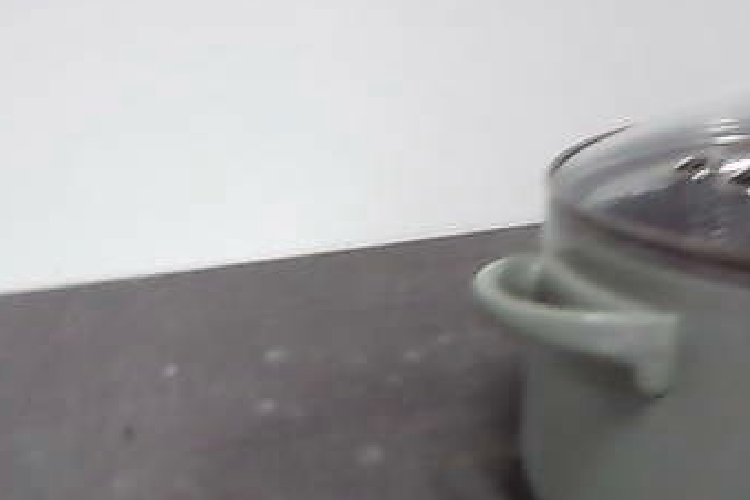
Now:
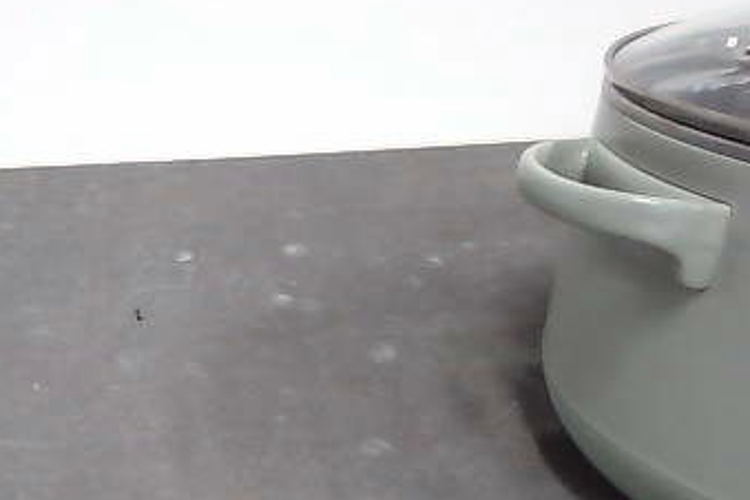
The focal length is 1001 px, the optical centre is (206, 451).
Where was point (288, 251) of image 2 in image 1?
[271, 357]
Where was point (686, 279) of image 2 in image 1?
[644, 387]
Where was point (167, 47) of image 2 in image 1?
[140, 170]
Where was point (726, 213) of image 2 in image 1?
[675, 322]
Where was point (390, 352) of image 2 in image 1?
[376, 454]
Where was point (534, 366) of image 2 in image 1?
[516, 459]
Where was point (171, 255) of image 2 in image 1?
[157, 370]
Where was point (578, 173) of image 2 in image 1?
[533, 290]
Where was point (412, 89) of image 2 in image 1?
[378, 191]
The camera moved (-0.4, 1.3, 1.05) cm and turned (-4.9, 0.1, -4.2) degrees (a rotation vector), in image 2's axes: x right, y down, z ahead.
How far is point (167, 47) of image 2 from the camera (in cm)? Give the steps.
In image 1: (140, 170)
Lens distortion: small
Without the rotation = (140, 170) rotated by (4.9, -0.1, 4.2) degrees = (161, 71)
Parallax in y = 71 - 47 = 24 px
Pixels from centre = 71 - 451 = -380 px
Depth = (focal length * move down - pixels from centre * move ahead) / parallax = (1001 * 1.3 - (-380) * 1.05) / 24 = (1301.3 - (-399)) / 24 = 1700.3 / 24 = 70.8 cm
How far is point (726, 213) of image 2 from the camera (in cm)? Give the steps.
In image 1: (675, 322)
Lens distortion: small
Without the rotation = (675, 322) rotated by (4.9, -0.1, 4.2) degrees = (691, 269)
Parallax in y = 269 - 213 = 56 px
Pixels from centre = 269 - 451 = -182 px
Depth = (focal length * move down - pixels from centre * move ahead) / parallax = (1001 * 1.3 - (-182) * 1.05) / 56 = (1301.3 - (-191.1)) / 56 = 1492.4 / 56 = 26.7 cm
